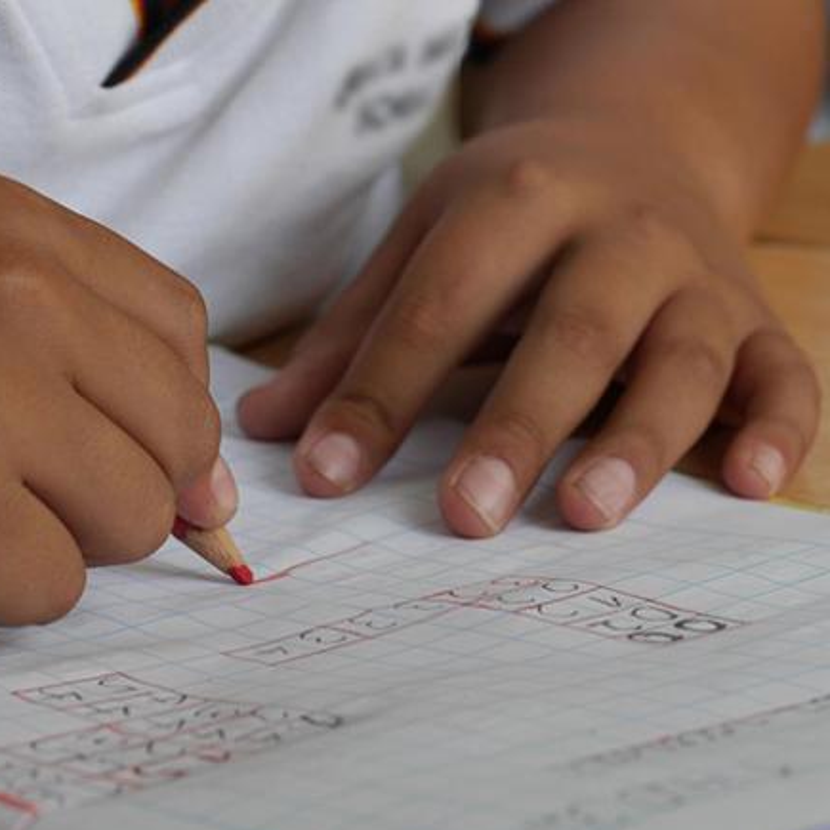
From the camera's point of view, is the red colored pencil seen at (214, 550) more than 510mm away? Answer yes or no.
yes
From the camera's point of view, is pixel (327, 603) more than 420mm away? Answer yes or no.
yes
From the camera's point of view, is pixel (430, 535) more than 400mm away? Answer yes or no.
yes
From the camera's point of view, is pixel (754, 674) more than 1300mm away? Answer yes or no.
no
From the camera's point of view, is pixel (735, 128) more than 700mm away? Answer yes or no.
yes
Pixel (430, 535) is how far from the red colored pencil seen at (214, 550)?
About 5cm, straight-line.
